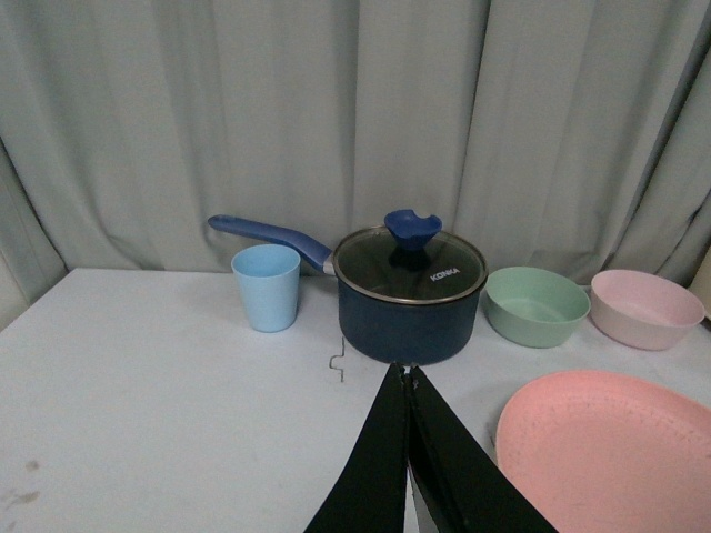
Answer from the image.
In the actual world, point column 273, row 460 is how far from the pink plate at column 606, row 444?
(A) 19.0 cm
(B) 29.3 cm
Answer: B
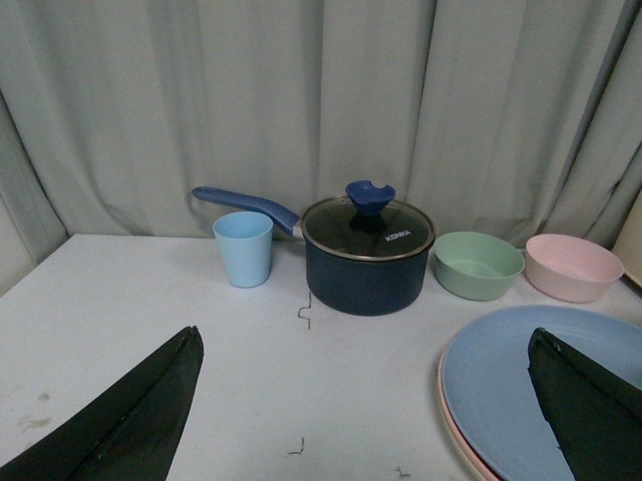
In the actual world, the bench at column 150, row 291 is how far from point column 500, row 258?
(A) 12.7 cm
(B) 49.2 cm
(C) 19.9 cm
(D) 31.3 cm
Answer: B
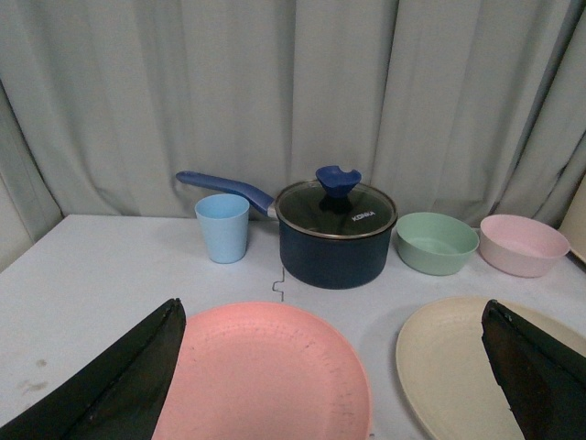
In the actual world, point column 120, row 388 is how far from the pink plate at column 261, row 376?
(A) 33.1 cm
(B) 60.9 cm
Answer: A
